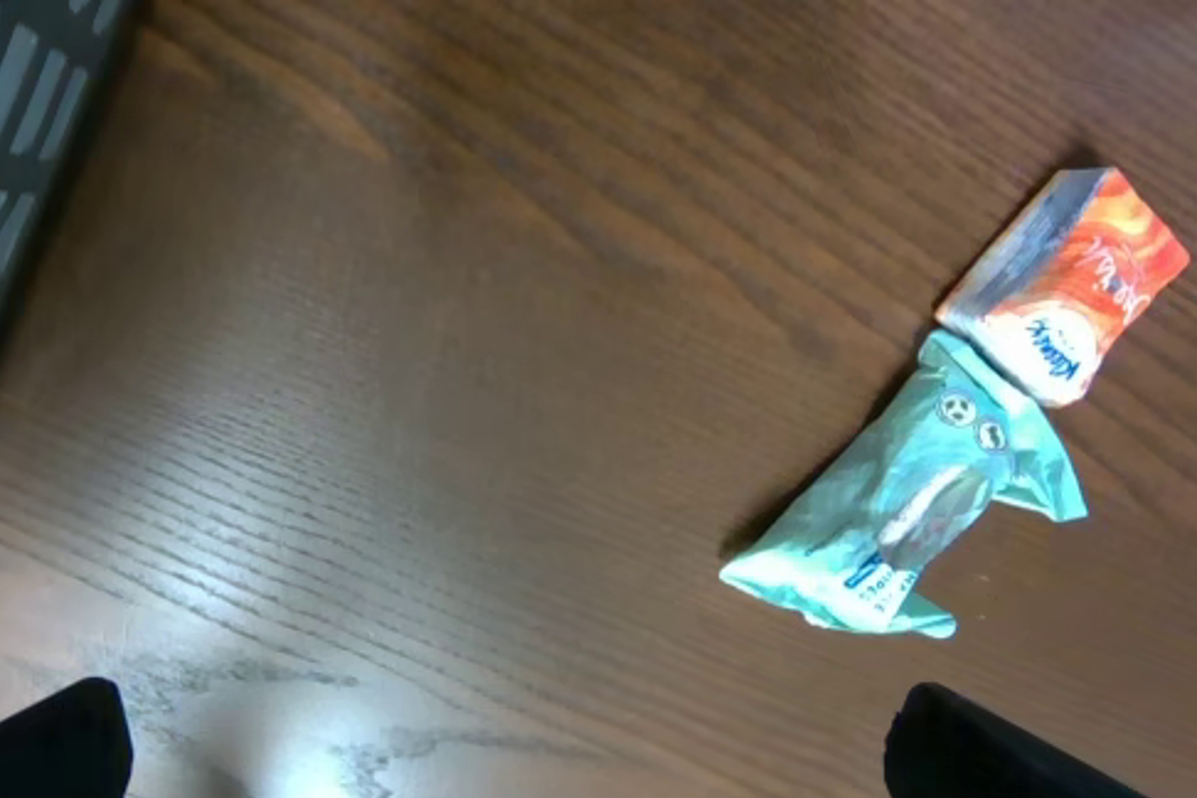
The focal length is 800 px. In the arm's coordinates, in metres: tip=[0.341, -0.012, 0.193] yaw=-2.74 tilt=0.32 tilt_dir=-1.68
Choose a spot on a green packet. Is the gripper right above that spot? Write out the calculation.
Green packet: at (959, 447)
Spot straight below the gripper: (412, 438)
Offset right in the image: about 0.192 m
Offset up in the image: about 0.000 m
Image right, in the arm's axes = (cos(yaw), sin(yaw)) = (cos(-2.74), sin(-2.74)) = (-0.920, -0.391)
Image up, in the arm's axes = (-sin(yaw), cos(yaw)) = (0.391, -0.920)
Move = offset right * image right + offset up * image up = 0.192 * (-0.920, -0.391) + 0.000 * (0.391, -0.920) = (-0.177, -0.075) m
Target = tip + move = (0.341, -0.012) + (-0.177, -0.075) = (0.164, -0.087) m
Distance to move = sqrt((-0.177)^2 + (-0.075)^2) = 0.192 m
Lined up (within 0.02 m)? 0.192 >= 0.02, so no
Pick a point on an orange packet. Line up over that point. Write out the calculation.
Orange packet: at (1084, 257)
Spot straight below the gripper: (412, 438)
Offset right in the image: about 0.234 m
Offset up in the image: about 0.067 m
Image right, in the arm's axes = (cos(yaw), sin(yaw)) = (cos(-2.74), sin(-2.74)) = (-0.920, -0.391)
Image up, in the arm's axes = (-sin(yaw), cos(yaw)) = (0.391, -0.920)
Move = offset right * image right + offset up * image up = 0.234 * (-0.920, -0.391) + 0.067 * (0.391, -0.920) = (-0.189, -0.153) m
Target = tip + move = (0.341, -0.012) + (-0.189, -0.153) = (0.152, -0.165) m
Distance to move = sqrt((-0.189)^2 + (-0.153)^2) = 0.243 m
Lined up to begin with (within 0.02 m)? 0.243 >= 0.02, so no
